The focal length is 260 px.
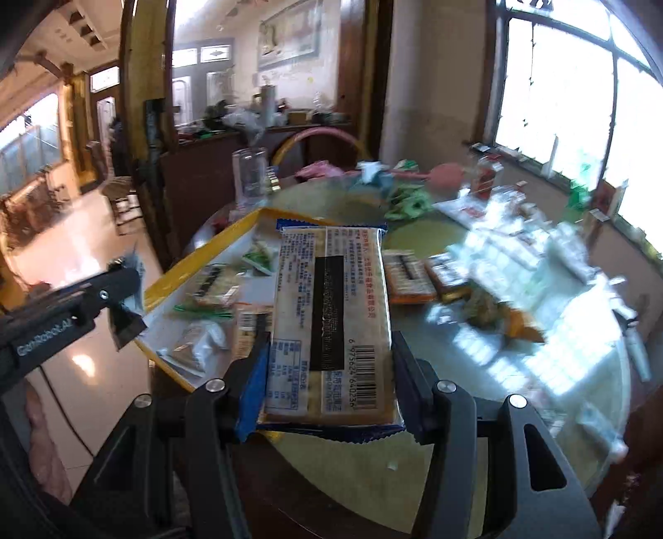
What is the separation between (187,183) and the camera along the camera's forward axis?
3.626ft

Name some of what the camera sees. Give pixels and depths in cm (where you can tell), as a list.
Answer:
- round glass-topped table (414, 236)
- clear glass (248, 176)
- tray (198, 257): 32.9 cm
- long cracker pack (331, 319): 11.1 cm

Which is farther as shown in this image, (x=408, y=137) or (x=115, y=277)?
(x=408, y=137)

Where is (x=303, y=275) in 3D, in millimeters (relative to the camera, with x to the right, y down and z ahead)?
(-13, 1, 125)

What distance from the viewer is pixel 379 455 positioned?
0.676 feet

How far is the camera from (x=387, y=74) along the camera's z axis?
139.9cm

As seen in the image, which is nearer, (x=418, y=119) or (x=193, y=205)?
(x=193, y=205)

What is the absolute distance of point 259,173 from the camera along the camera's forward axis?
21.82 inches

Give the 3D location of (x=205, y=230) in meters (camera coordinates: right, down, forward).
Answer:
(-0.272, -0.094, 0.511)

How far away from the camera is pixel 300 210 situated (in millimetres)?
537

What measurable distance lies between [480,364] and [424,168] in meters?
1.81

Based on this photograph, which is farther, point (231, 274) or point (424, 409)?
point (231, 274)

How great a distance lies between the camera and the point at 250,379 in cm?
8.0

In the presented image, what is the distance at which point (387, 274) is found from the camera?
35.7 cm

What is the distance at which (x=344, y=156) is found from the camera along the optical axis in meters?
1.63

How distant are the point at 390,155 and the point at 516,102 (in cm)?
111.5

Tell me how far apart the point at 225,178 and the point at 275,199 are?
84.2 cm
